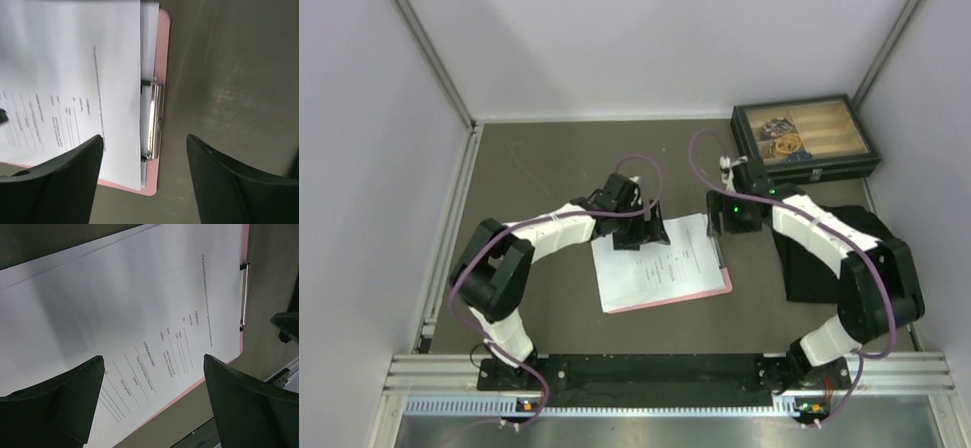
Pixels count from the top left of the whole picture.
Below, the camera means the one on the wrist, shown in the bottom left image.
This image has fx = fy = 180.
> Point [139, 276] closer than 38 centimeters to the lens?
Yep.
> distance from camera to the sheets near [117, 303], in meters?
0.159
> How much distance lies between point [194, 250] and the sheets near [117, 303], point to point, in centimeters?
9.3
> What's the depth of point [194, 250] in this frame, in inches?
7.0
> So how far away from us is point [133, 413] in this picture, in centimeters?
23.1
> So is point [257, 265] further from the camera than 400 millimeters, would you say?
Nope.
